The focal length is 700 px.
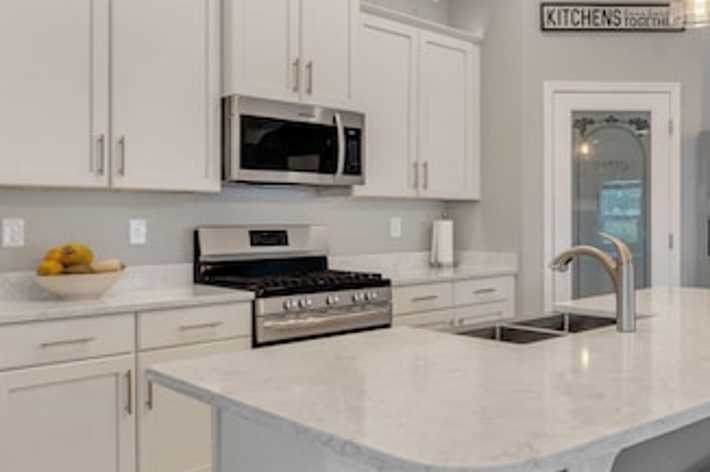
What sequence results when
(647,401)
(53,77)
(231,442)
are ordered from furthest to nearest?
1. (53,77)
2. (231,442)
3. (647,401)

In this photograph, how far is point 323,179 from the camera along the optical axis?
150 inches

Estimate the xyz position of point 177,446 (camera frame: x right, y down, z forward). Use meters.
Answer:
(-0.70, 0.87, 3.04)

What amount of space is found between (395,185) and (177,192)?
4.20 feet

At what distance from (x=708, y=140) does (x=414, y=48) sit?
1.95 metres

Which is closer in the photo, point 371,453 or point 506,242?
point 371,453

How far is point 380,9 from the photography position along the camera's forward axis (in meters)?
4.09

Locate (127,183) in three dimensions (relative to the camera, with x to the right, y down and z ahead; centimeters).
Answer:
(-94, -22, 325)

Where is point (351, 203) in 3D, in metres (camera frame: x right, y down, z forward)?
(0.00, -0.20, 4.33)

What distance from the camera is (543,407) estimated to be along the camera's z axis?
1111 millimetres

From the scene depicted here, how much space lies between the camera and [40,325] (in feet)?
9.00

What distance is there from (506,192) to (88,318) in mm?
2611

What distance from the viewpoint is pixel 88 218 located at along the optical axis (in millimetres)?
3404

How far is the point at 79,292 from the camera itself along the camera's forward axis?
119 inches

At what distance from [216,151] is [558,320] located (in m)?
1.99

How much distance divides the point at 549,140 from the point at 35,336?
3001mm

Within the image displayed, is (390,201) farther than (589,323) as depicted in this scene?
Yes

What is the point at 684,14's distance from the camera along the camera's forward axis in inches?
79.2

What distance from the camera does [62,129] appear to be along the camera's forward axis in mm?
3105

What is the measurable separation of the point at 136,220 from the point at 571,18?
282cm

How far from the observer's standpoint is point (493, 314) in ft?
14.1

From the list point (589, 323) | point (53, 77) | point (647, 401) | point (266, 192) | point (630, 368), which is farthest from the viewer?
point (266, 192)

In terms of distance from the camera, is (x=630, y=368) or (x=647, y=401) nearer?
(x=647, y=401)
